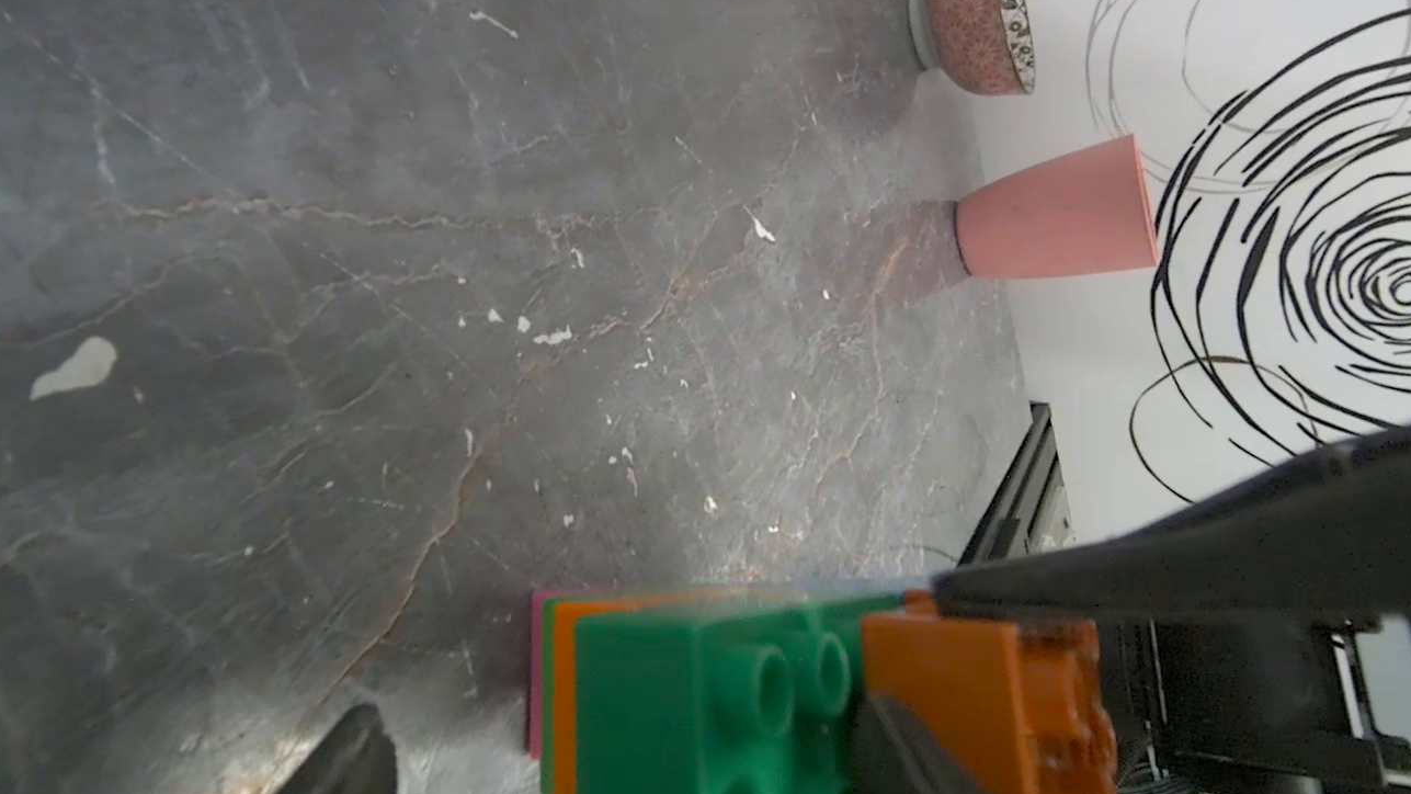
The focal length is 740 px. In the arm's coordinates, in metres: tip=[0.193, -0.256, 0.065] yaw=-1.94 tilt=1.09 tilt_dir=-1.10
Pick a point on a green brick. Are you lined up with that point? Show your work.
Green brick: pixel (684, 783)
Going straight down, the gripper lands at: (616, 724)
Offset right in the picture ≈ -0.006 m (measured in the arm's xy plane; from this camera angle, the point appears right of the landing spot)
Offset up in the picture ≈ -0.002 m
Picture right, in the arm's axes = (cos(yaw), sin(yaw)) = (cos(-1.94), sin(-1.94)) = (-0.361, -0.933)
Picture up, in the arm's axes = (-sin(yaw), cos(yaw)) = (0.933, -0.361)
Move = offset right × picture right + offset up × picture up = -0.006 × (-0.361, -0.933) + (-0.002) × (0.933, -0.361) = (0.000, 0.006) m
Goal = tip + move = (0.193, -0.256) + (0.000, 0.006) = (0.193, -0.250) m
Distance to move = √(0.000² + 0.006²) = 0.006 m
Lined up (within 0.02 m)? 0.006 < 0.02, so yes
